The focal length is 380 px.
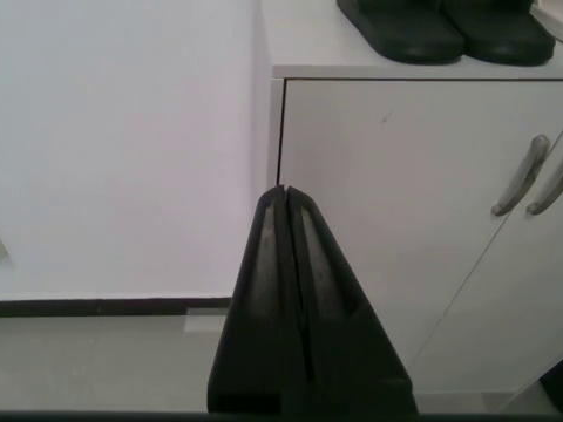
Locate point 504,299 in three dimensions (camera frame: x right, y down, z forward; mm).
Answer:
(274, 109, 483)

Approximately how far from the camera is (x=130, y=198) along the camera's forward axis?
62.1cm

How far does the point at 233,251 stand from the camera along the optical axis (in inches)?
28.70

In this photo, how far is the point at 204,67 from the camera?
1.626ft

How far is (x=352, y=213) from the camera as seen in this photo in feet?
1.132

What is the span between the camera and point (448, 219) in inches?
14.59

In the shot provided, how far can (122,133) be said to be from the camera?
54.4cm

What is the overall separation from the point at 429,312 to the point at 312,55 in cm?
36.6

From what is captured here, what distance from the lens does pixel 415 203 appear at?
0.349 m

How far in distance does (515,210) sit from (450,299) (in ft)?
0.479

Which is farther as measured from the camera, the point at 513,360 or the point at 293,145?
the point at 513,360

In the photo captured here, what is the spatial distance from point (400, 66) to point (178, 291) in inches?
26.48

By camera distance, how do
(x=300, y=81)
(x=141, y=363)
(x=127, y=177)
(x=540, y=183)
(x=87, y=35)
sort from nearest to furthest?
1. (x=300, y=81)
2. (x=540, y=183)
3. (x=87, y=35)
4. (x=127, y=177)
5. (x=141, y=363)

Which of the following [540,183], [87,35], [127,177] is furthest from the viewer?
[127,177]

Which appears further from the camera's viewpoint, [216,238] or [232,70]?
[216,238]

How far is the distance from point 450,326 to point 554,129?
0.298 metres

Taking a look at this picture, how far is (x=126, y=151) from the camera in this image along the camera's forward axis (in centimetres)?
56.3

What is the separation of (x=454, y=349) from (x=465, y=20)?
1.496 feet

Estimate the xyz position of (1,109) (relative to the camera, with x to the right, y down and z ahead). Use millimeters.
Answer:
(-393, -143, 500)

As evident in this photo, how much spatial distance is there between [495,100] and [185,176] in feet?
1.458

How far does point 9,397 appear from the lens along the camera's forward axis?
695 mm

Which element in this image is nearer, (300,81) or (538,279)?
(300,81)

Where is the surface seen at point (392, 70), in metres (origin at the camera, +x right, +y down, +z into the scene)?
(0.073, -0.093, 0.259)
